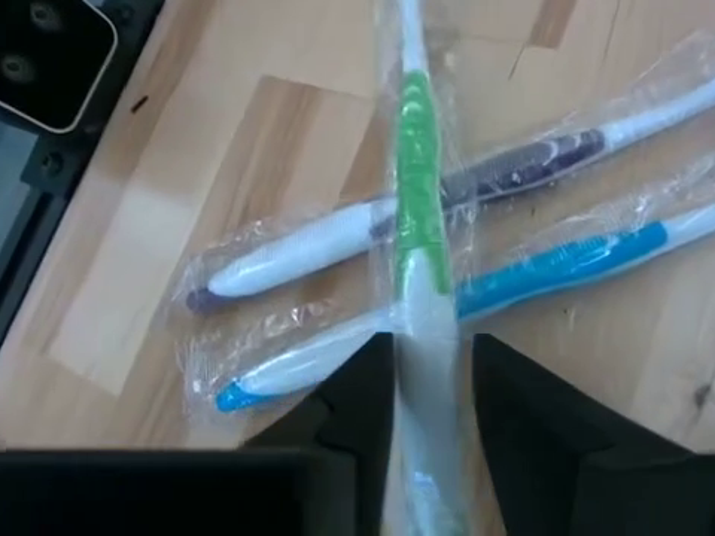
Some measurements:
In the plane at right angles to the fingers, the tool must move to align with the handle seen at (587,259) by 34 millimetres right and 20 millimetres up.
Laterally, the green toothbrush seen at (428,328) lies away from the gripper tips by 2 millimetres left.
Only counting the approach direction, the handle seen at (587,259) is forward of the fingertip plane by 7 millimetres.
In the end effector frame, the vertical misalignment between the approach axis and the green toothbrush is 7 millimetres up.
